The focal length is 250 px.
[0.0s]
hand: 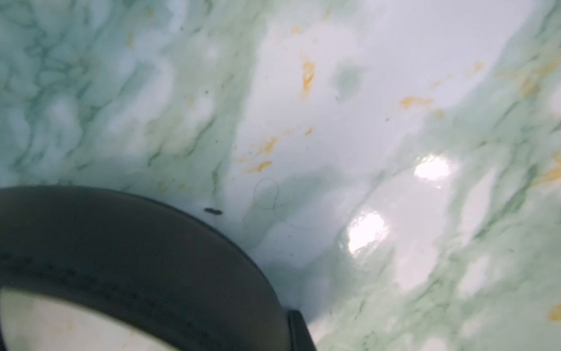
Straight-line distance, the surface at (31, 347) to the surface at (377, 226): 15 centimeters.
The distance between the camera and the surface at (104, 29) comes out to 7 centimeters.
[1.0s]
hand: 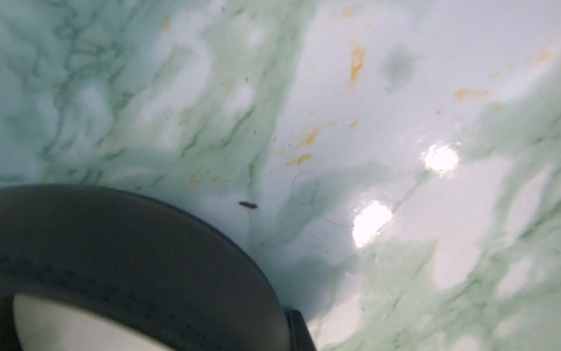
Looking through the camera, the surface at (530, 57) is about 7 centimeters away.
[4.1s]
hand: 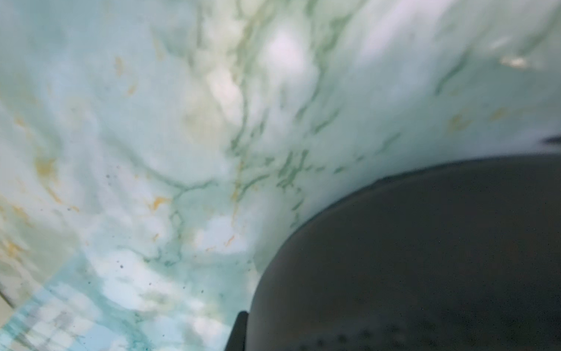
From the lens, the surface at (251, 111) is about 6 centimeters away.
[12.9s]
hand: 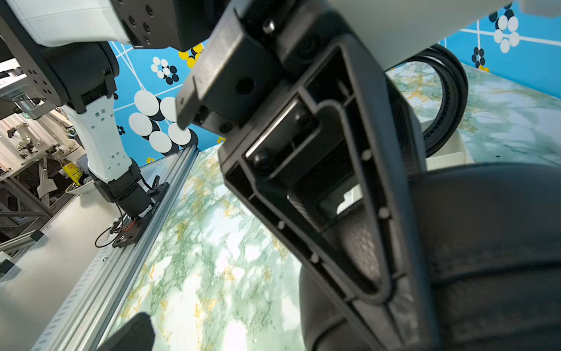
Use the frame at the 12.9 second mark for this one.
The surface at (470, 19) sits 10 centimeters from the camera.
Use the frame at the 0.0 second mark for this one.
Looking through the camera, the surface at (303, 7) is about 7 centimeters away.
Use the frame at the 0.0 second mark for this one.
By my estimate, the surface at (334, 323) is 10 centimeters from the camera.
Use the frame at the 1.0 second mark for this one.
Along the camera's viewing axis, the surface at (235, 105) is 8 centimeters out.
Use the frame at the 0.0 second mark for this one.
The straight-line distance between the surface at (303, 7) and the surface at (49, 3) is 8 centimeters.
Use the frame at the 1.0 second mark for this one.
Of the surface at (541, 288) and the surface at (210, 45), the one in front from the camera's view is the surface at (210, 45).
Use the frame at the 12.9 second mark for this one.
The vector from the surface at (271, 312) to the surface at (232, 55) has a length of 26 centimeters.
